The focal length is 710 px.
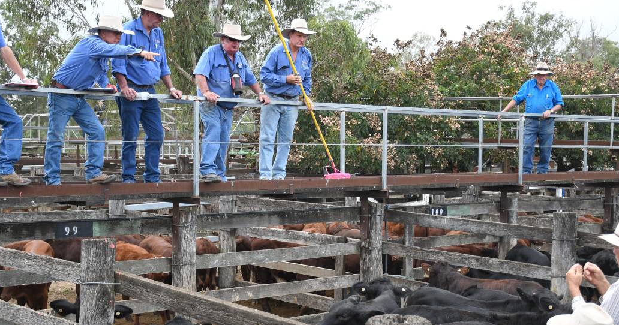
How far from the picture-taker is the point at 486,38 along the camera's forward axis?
2133 centimetres

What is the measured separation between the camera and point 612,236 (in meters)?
4.80

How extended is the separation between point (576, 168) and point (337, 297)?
13.3 m

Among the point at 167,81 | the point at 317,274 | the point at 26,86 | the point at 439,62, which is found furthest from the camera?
the point at 439,62

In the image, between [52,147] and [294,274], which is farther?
[294,274]

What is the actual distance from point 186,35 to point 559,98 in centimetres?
1370

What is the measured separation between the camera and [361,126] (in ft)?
57.9

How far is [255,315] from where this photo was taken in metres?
3.76

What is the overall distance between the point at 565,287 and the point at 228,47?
16.0 feet

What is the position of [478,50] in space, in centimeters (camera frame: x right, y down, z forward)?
(500, -333, 2130)

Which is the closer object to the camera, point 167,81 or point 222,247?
point 167,81

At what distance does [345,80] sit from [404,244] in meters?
9.82

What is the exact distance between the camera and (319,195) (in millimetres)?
10262

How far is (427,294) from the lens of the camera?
27.5 ft

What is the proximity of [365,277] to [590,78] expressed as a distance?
16.3 meters

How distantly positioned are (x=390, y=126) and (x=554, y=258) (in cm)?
961

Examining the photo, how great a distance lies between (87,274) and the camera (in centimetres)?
467

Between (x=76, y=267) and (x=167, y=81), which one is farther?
(x=167, y=81)

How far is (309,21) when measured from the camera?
23.2 m

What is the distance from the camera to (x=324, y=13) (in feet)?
113

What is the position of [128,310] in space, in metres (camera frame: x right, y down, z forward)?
(-1.59, 1.30, 6.23)

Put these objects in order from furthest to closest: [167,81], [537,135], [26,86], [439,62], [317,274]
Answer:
[439,62] > [537,135] > [317,274] > [167,81] > [26,86]

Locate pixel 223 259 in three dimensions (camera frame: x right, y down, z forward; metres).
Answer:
(-1.01, 1.14, 8.38)
